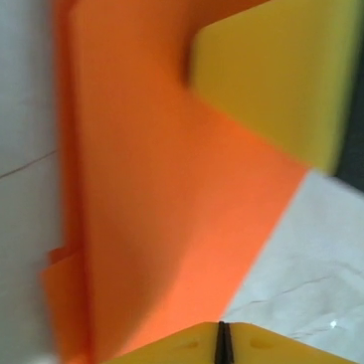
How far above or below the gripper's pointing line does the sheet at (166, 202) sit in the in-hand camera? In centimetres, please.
2.7 cm up.
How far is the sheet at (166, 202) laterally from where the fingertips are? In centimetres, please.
My estimate is 1.5 cm left.
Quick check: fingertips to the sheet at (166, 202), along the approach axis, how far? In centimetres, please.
Still 2.1 cm.
